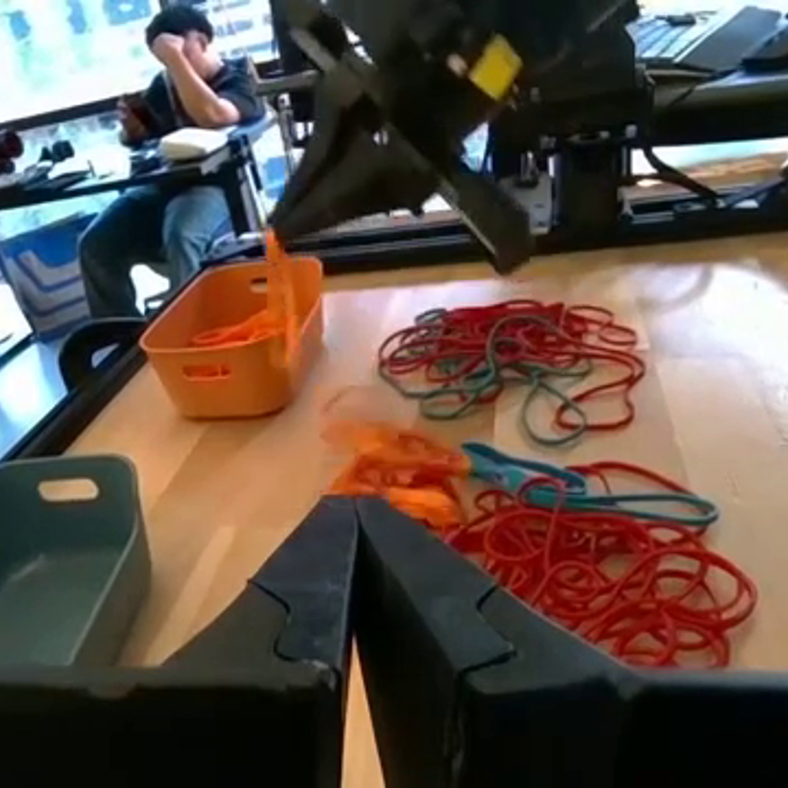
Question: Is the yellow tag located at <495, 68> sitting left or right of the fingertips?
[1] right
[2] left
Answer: [1]

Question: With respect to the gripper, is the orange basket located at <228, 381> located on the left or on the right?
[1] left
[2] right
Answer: [1]

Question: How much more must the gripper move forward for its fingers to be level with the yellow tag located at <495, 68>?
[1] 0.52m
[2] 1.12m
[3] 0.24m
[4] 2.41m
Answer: [3]

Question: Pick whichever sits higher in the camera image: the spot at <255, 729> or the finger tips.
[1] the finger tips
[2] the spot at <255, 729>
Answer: [1]

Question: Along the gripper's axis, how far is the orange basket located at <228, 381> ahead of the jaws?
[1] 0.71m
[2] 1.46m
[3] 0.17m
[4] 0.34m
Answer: [4]

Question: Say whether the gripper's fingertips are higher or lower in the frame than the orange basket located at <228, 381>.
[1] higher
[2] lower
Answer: [2]

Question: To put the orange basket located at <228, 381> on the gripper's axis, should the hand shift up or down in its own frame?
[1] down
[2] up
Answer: [1]

